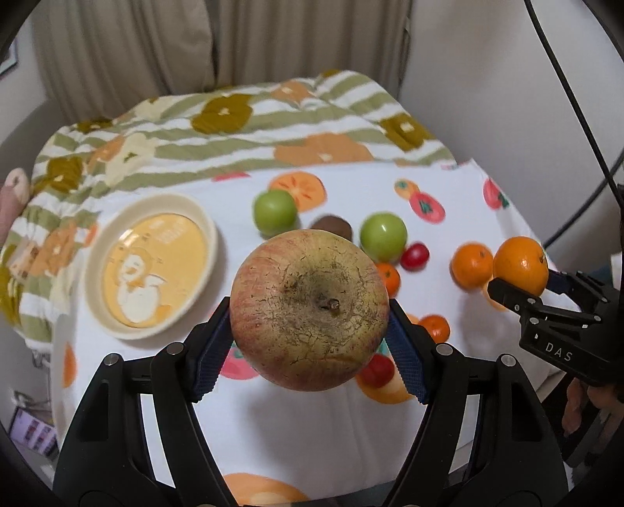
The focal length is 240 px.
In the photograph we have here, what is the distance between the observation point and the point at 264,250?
0.309 ft

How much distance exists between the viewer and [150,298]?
0.728ft

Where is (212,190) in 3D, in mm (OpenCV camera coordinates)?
(-147, -73, 334)

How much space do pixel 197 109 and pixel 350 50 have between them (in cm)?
86.0

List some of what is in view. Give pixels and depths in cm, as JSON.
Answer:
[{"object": "striped quilt", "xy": [233, 132], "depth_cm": 74.8}, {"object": "cream dish", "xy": [152, 265], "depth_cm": 24.6}, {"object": "large russeted apple", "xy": [309, 309], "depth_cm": 8.1}]

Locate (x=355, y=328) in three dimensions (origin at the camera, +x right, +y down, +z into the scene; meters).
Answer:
(0.016, 0.032, 0.081)

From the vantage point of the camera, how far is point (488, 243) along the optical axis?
295 millimetres

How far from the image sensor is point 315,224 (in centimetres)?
26.1

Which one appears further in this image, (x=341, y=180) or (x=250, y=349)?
(x=341, y=180)

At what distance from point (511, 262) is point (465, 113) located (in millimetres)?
974

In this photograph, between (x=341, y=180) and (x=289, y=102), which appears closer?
(x=341, y=180)

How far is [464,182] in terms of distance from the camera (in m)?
0.372

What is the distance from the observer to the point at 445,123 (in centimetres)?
91.0

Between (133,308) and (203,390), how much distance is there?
22.5 centimetres

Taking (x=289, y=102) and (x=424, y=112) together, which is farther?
(x=424, y=112)

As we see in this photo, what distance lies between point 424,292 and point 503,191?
2.526ft

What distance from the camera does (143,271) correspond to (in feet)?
0.789

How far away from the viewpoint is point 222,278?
0.824 feet
